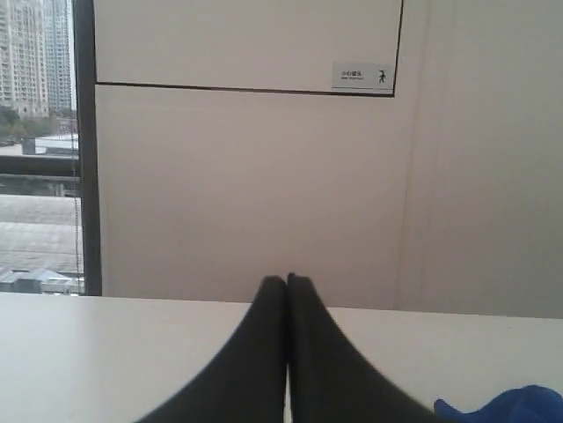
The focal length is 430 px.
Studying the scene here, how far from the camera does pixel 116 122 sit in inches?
31.22

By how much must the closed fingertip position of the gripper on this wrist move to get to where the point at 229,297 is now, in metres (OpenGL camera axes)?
(-0.101, -0.175, -0.732)

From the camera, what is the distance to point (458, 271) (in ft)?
2.686

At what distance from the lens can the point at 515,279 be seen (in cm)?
81.7

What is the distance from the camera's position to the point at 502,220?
0.794 meters

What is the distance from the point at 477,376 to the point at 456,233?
0.306 meters

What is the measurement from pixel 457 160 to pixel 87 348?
664 millimetres

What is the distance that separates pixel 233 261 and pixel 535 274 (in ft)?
1.854

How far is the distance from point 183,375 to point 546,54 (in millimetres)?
753

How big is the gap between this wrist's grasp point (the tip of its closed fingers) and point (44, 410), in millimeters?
483

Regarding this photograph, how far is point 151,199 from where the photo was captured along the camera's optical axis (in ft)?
2.690

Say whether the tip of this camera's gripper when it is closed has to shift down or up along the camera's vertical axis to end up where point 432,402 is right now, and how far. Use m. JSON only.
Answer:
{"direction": "down", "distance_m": 0.207}

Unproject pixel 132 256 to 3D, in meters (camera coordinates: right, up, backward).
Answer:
(-0.287, -0.125, -0.847)

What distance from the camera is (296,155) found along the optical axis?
2.586 feet

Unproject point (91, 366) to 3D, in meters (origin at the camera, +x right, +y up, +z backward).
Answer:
(-0.239, -0.221, -0.555)

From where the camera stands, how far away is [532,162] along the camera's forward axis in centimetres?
77.0

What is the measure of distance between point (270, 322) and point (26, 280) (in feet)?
3.490

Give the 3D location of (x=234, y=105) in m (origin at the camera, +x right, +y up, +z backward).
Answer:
(-0.082, 0.155, -0.776)

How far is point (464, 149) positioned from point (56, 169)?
79.8 cm

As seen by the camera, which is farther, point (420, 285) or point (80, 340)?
point (420, 285)

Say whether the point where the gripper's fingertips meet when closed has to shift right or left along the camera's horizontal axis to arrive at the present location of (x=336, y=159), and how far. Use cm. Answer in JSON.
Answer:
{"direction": "right", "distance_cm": 10.1}

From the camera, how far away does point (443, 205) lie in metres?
0.793

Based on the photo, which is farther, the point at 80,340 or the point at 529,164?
the point at 529,164

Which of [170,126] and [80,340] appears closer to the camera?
[80,340]

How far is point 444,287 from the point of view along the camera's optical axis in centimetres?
82.7
